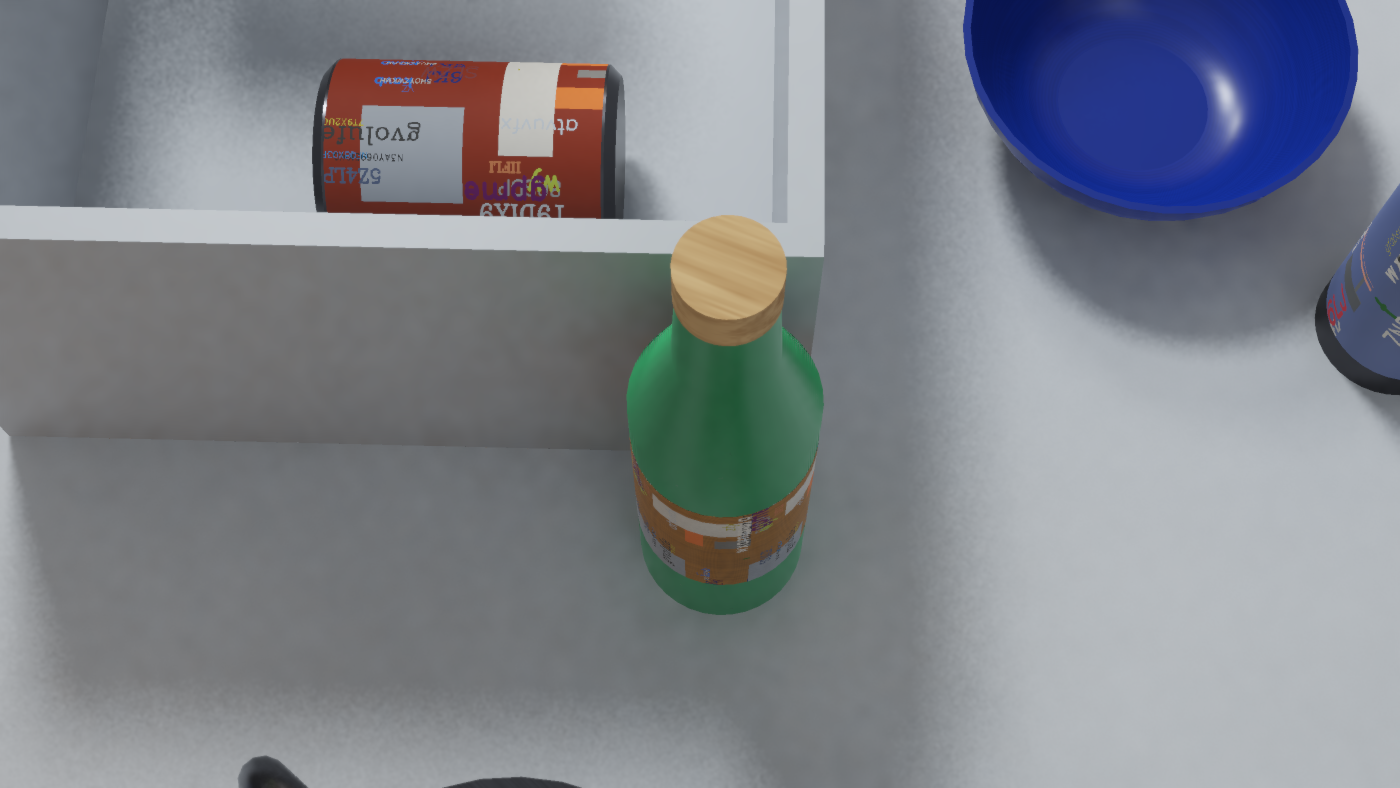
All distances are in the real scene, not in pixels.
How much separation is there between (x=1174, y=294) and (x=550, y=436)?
0.25m

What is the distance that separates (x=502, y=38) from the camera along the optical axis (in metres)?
0.78

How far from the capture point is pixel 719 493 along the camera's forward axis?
1.833ft

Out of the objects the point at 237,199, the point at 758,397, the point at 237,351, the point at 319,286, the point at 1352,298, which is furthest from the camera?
the point at 237,199

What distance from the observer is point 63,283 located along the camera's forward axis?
1.914 ft

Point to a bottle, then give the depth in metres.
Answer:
(724, 425), 0.535 metres

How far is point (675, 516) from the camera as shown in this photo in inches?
23.34

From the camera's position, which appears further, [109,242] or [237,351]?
[237,351]

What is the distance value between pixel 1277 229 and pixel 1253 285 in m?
0.03

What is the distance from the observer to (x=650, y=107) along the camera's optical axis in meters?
0.76

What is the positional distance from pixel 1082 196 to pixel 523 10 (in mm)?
247

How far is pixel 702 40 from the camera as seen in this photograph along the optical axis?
775 millimetres

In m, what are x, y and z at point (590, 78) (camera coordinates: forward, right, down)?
(0.687, -0.040, -0.116)

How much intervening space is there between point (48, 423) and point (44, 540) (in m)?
0.04

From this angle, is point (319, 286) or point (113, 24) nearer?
point (319, 286)

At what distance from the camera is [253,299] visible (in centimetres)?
59.1

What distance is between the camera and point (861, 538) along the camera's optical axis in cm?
69.8

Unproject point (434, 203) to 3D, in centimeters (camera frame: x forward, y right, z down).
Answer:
(68.1, -9.6, -6.9)
